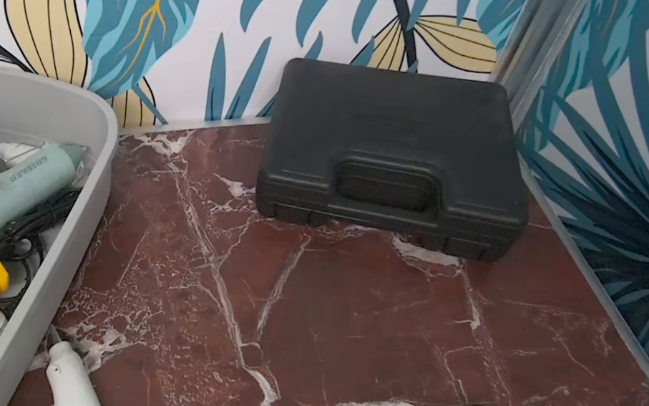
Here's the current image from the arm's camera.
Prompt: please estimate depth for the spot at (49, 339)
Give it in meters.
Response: Its depth is about 0.381 meters.

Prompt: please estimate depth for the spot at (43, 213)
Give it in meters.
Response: Its depth is about 0.409 meters.

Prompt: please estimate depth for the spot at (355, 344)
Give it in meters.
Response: Its depth is about 0.445 meters.

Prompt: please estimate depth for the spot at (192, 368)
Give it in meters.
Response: Its depth is about 0.398 meters.

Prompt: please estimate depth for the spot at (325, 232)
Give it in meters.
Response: Its depth is about 0.515 meters.

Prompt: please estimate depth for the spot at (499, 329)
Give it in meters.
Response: Its depth is about 0.483 meters.

